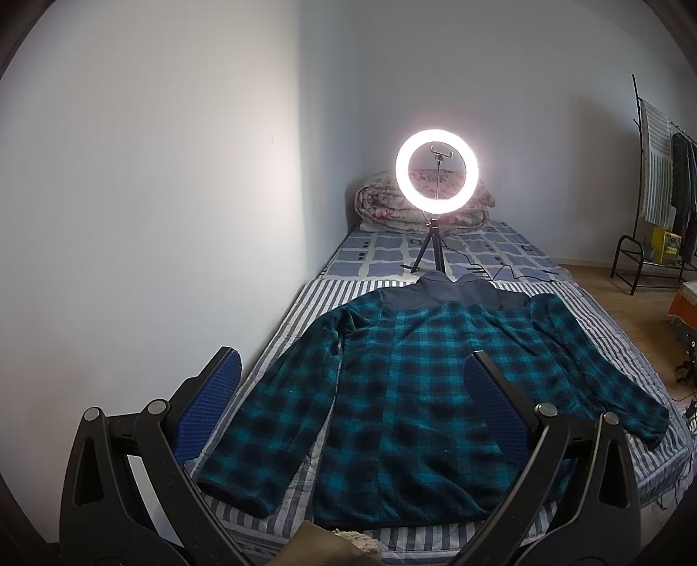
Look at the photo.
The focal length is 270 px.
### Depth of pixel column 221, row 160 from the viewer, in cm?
40.0 cm or so.

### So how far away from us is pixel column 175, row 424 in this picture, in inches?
Maybe 2.4 in.

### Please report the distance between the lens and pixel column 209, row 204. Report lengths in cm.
Looks like 38.8 cm.

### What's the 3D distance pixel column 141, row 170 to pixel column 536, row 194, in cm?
My estimate is 216.8 cm.

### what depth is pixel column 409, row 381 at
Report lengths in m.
Somewhere near 0.446 m.

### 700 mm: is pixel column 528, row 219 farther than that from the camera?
Yes

